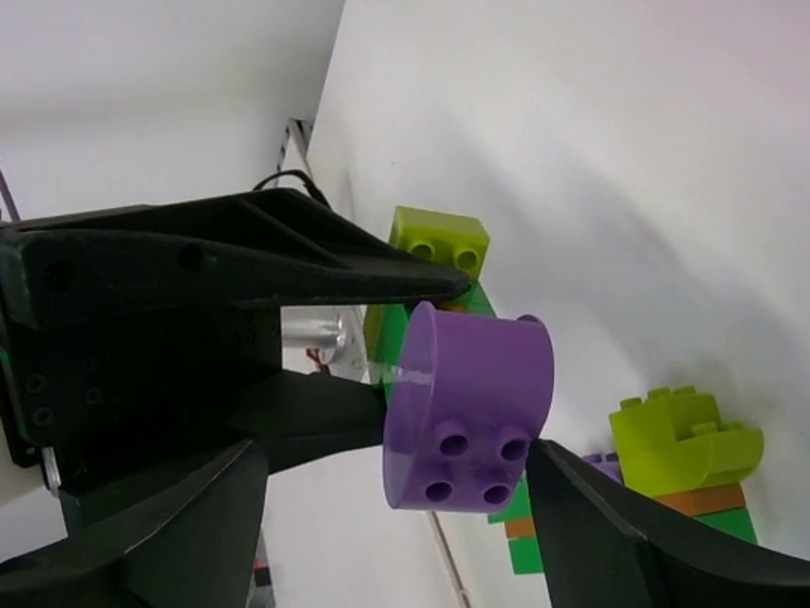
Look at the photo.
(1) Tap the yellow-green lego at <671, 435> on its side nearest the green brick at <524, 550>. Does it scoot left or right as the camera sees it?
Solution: right
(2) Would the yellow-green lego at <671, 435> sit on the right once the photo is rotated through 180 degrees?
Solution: no
